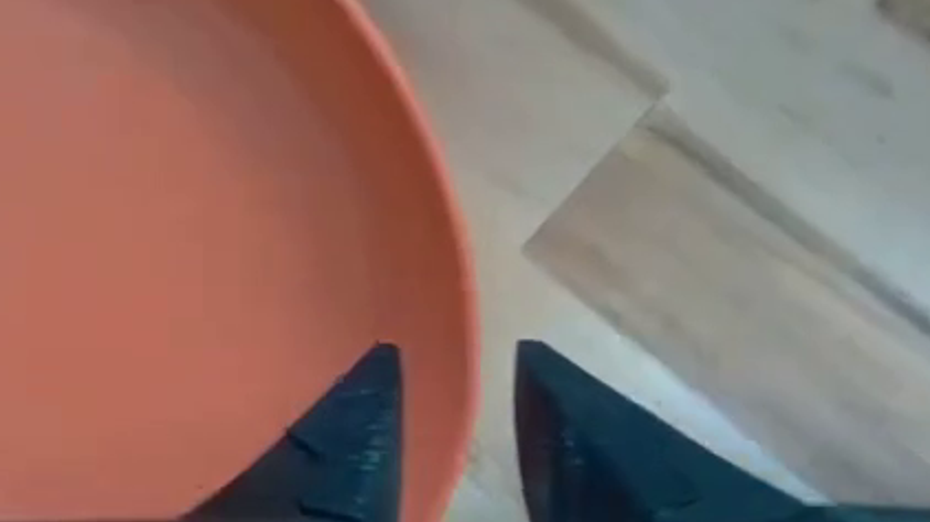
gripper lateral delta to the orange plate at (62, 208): Left: 8.4 centimetres.
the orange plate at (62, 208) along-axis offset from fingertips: 5.5 centimetres.
